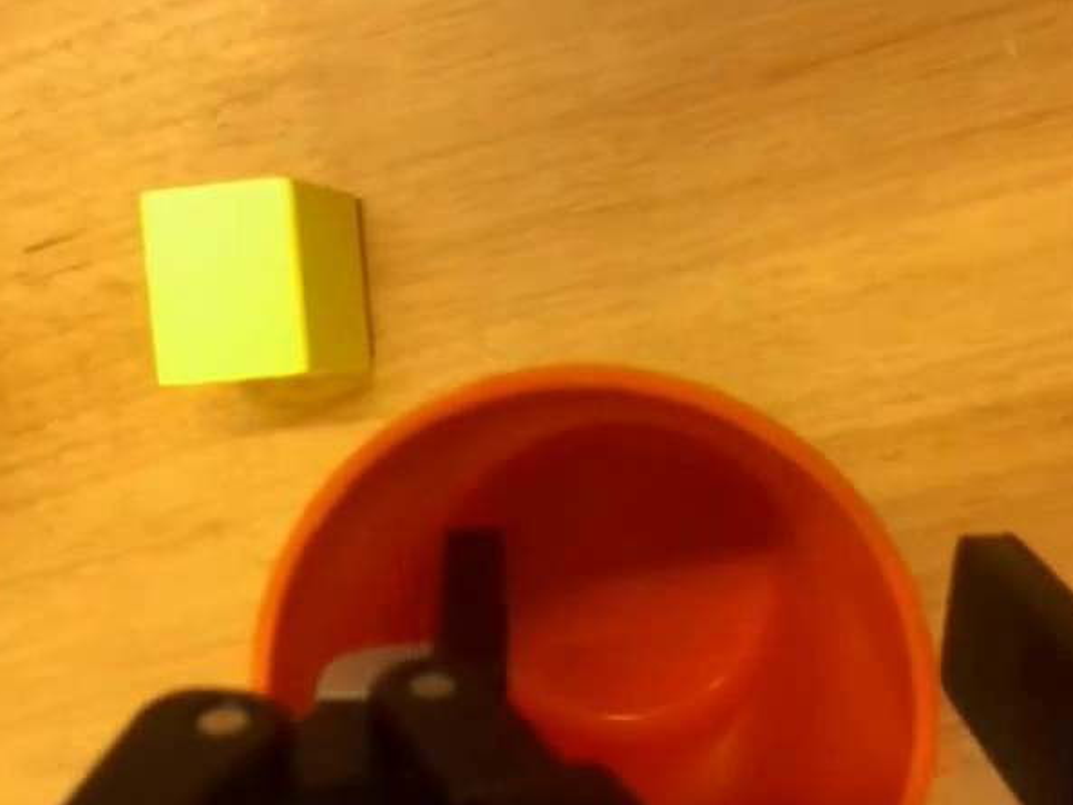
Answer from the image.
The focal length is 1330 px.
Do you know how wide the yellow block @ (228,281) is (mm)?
40mm
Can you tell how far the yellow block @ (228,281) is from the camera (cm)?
23.1cm
